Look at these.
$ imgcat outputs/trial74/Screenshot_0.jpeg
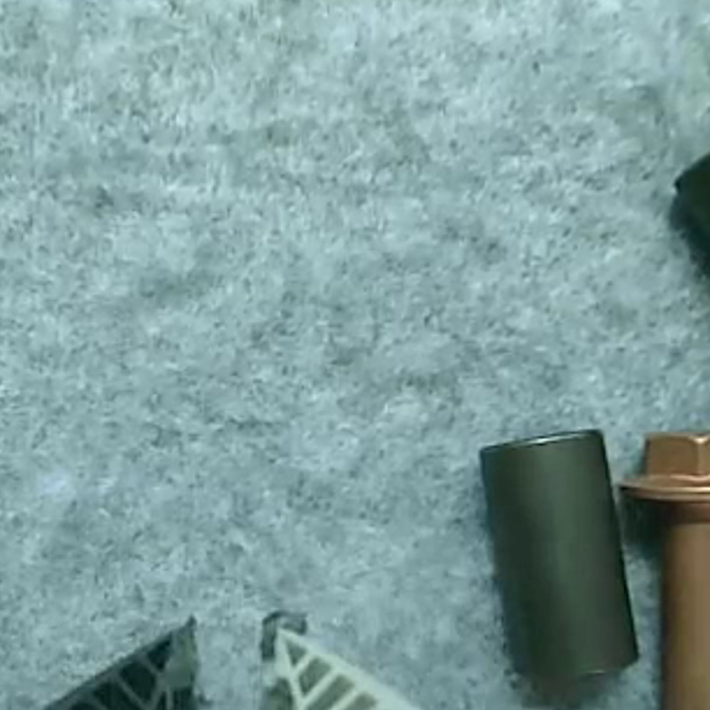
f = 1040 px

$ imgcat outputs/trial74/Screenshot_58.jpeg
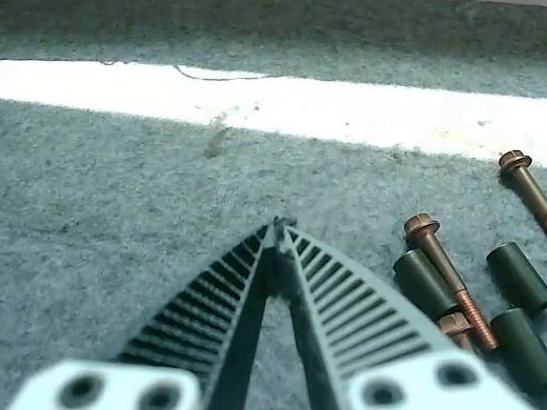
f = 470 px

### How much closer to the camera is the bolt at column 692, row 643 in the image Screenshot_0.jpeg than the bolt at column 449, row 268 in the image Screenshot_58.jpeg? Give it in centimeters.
9.3cm

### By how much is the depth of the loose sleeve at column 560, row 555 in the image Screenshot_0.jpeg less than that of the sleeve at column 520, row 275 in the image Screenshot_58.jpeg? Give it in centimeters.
9.2cm

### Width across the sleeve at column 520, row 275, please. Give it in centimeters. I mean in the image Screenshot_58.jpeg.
2.0cm

